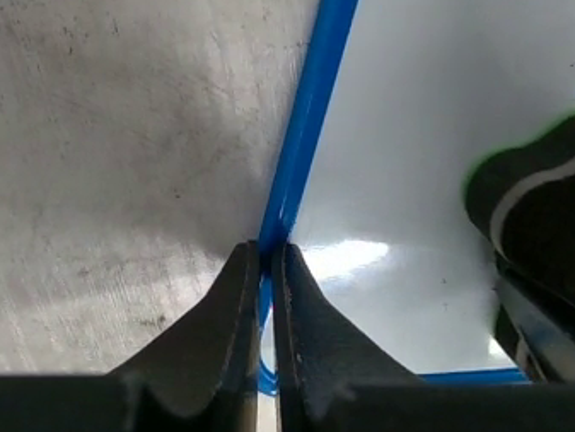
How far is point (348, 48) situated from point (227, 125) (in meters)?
0.028

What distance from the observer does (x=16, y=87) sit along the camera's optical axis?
114mm

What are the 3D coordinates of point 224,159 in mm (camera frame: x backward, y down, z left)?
(-136, -11, 14)

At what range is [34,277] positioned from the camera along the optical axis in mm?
137

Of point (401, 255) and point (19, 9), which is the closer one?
point (19, 9)

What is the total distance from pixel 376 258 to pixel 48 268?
7.4 cm

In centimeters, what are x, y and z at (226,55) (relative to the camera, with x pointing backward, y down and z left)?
(-12.3, -3.0, 1.2)

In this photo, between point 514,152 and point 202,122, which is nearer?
point 202,122

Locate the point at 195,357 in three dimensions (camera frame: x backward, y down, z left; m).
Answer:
(-0.085, 0.018, 0.012)

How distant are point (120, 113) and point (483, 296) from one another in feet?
0.349

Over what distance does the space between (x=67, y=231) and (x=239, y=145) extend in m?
0.039

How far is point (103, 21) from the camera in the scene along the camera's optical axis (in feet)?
0.370

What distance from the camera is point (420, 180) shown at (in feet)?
0.498

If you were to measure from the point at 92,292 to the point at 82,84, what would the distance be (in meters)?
0.048

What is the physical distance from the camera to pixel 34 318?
0.143 metres

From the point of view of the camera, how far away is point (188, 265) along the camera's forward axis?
14.8 centimetres

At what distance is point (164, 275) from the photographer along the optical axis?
147mm

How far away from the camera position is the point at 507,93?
14.5 centimetres

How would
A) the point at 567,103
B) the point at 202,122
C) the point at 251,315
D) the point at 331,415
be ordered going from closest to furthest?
the point at 331,415 < the point at 251,315 < the point at 202,122 < the point at 567,103

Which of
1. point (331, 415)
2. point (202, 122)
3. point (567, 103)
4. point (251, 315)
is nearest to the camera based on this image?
point (331, 415)

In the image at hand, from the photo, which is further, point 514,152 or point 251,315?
point 514,152

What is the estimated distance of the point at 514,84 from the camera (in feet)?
0.474

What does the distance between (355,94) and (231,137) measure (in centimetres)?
2.7
